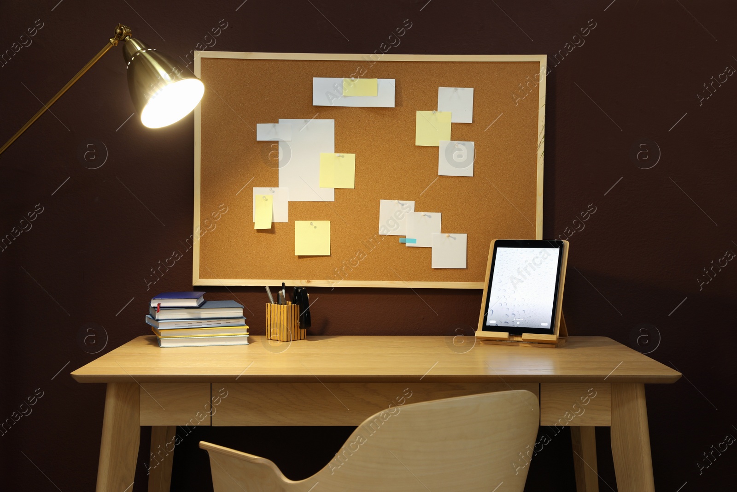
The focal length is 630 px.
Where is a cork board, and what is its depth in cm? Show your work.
Position in the image: (375, 167)
Endpoints: (195, 181), (540, 152)
Apparent size = √((540 − 195)² + (181 − 152)²) = 346 px
Real size ≈ 87.7 cm
Depth = focal length × real size / apparent size = 630 × 87.7 / 346 = 159.7 cm
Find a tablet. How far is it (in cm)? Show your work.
Position in the image: (524, 287)
Endpoints: (506, 331), (541, 240)
Apparent size = √((541 − 506)² + (331 − 240)²) = 97 px
Real size ≈ 23.2 cm
Depth = focal length × real size / apparent size = 630 × 23.2 / 97 = 150.7 cm
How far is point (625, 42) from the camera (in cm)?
161.2
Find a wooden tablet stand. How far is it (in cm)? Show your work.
Position in the image: (525, 337)
Endpoints: (479, 340), (562, 295)
Apparent size = √((562 − 479)² + (340 − 295)²) = 94 px
Real size ≈ 22.1 cm
Depth = focal length × real size / apparent size = 630 × 22.1 / 94 = 148.1 cm
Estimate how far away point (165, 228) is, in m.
1.597
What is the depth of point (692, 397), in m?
1.603
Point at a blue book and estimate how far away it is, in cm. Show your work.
Position in the image: (178, 299)
Endpoints: (151, 301), (204, 298)
Apparent size = √((204 − 151)² + (301 − 298)²) = 53 px
Real size ≈ 11.9 cm
Depth = focal length × real size / apparent size = 630 × 11.9 / 53 = 141.5 cm
